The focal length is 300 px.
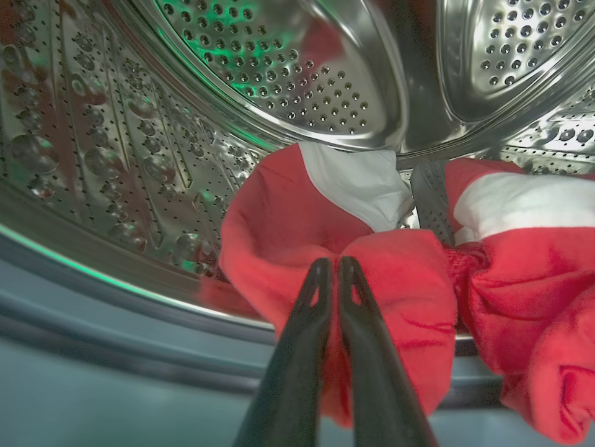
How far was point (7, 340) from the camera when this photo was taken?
11.7 centimetres

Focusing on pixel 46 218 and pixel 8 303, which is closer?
pixel 8 303

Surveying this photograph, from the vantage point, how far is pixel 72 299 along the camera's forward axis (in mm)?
138

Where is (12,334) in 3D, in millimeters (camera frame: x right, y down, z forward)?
(-106, 42, 119)

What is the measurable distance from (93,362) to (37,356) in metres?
0.019

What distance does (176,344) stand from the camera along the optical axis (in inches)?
5.61

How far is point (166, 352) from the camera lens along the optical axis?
140mm

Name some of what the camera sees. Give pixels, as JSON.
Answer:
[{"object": "clothes", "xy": [558, 298]}]

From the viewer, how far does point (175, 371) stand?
0.137 m

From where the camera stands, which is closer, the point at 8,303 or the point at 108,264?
the point at 8,303

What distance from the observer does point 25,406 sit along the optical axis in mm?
108

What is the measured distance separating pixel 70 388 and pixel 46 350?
18 millimetres

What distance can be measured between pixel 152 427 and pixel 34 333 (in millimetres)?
58

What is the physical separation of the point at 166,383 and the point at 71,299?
0.179 feet

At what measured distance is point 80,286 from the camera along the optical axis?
0.468 ft

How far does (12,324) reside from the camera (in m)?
0.121

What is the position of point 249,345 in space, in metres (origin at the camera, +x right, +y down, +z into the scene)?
(-0.023, 0.058, 0.144)
